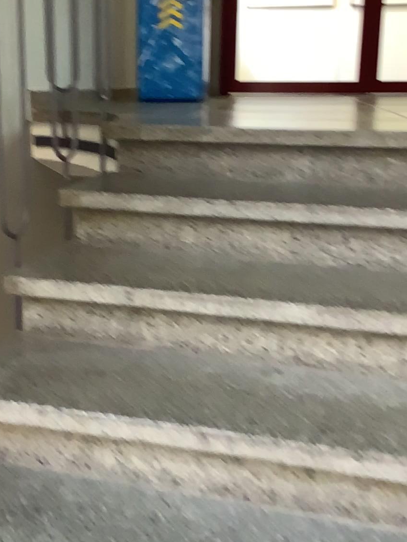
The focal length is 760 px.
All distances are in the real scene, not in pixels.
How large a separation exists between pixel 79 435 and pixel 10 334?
49cm

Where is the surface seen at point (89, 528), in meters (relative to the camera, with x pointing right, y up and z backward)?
(-0.21, -0.46, -1.39)

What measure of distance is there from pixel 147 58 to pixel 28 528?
3.29 metres

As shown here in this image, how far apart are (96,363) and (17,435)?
23 cm

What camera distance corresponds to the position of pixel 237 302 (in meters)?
1.71

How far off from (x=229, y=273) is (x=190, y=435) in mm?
510

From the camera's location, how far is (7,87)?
2673 millimetres

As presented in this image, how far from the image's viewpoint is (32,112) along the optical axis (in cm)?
241

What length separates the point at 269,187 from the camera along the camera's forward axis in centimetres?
211

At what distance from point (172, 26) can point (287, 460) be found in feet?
10.2

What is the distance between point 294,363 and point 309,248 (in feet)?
1.19

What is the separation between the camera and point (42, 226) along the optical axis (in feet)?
9.22

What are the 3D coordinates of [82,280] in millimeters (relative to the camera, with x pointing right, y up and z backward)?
(-288, -23, -1807)

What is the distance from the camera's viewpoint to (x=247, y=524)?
1.41m

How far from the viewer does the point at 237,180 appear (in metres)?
2.18

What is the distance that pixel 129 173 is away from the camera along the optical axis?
2.27m

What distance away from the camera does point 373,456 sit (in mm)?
1394

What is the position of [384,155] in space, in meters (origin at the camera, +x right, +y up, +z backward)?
(0.51, 0.33, -2.16)
